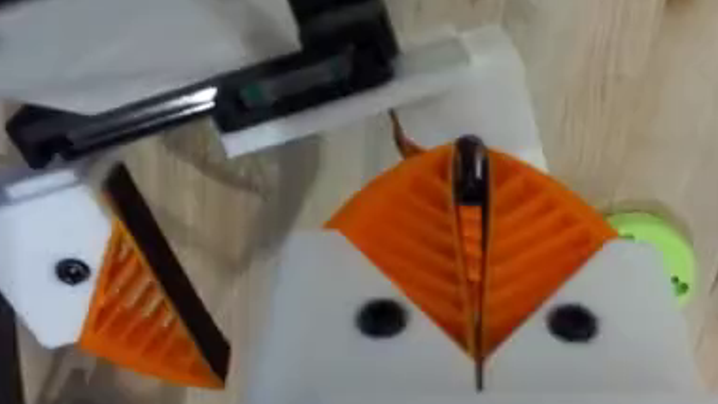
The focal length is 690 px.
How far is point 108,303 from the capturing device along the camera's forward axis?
0.242m

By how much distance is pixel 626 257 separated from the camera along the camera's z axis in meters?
0.151

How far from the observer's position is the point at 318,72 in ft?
0.597

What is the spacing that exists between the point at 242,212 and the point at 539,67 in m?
0.195

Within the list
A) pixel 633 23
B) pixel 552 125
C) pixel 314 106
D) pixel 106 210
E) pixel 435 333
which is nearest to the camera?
pixel 435 333

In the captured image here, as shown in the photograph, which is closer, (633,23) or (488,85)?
(488,85)

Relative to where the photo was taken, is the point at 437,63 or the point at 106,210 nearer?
the point at 437,63

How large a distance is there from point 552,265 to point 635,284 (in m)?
0.021

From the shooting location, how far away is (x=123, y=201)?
23.1 centimetres

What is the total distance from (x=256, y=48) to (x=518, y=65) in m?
0.074

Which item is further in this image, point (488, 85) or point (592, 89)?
point (592, 89)

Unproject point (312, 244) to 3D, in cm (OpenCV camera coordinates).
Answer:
(-1.0, 0.9, 16.2)

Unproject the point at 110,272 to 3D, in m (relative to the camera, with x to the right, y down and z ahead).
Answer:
(-0.077, 0.022, 0.235)

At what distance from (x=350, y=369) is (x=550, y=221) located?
0.064 metres

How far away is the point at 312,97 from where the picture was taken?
0.186m

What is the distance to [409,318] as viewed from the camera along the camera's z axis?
142mm

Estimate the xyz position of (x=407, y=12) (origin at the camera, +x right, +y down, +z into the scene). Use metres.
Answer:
(0.026, -0.103, 0.368)

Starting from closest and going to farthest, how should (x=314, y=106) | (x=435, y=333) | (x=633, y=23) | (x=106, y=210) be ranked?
1. (x=435, y=333)
2. (x=314, y=106)
3. (x=106, y=210)
4. (x=633, y=23)

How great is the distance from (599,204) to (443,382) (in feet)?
1.075

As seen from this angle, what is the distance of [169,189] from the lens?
0.420 m

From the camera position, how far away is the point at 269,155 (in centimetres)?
41.0

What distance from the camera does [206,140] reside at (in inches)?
15.96
